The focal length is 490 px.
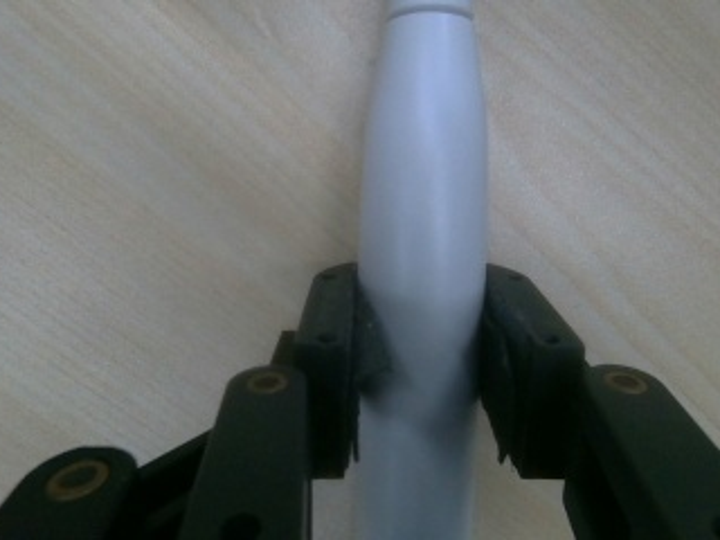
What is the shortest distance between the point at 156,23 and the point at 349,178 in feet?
0.173

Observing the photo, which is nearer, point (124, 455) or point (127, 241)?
point (124, 455)

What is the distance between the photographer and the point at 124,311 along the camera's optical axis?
0.116m

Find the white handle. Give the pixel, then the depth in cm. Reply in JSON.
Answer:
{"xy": [424, 226], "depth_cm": 8.2}

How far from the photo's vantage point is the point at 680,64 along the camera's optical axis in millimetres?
106

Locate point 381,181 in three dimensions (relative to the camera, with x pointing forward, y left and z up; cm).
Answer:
(8.4, -0.4, 1.5)

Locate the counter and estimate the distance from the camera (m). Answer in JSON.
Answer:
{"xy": [64, 169], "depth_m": 0.110}

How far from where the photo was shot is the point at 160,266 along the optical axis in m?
0.114

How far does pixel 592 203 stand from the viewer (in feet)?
0.366

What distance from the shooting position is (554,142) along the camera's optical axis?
4.29 inches

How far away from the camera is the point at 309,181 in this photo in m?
0.111

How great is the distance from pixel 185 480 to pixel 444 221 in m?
0.055

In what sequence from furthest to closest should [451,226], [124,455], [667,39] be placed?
[667,39] → [451,226] → [124,455]

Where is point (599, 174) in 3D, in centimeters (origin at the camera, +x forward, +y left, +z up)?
(11.0, -5.5, 2.2)

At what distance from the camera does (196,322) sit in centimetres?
11.7

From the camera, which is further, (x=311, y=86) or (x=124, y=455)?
(x=311, y=86)

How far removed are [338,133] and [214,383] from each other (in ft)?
0.218

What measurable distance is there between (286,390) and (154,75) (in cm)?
7.9

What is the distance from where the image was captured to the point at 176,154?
11.0cm
